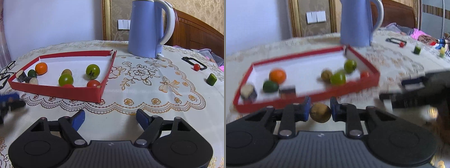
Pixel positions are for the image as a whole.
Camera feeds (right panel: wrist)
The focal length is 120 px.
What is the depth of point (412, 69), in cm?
29.4
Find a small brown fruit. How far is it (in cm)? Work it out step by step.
Pixel: (320, 113)
Opposite edges: (316, 122), (325, 104)
Size in pixels = √((325 - 316)² + (122 - 104)²) = 20 px
Physical size ≈ 2.2 cm
Depth = focal length × physical size / size in pixels = 120 × 2.2 / 20 = 13.2 cm
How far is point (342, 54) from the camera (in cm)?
39.0
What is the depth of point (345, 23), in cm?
47.0
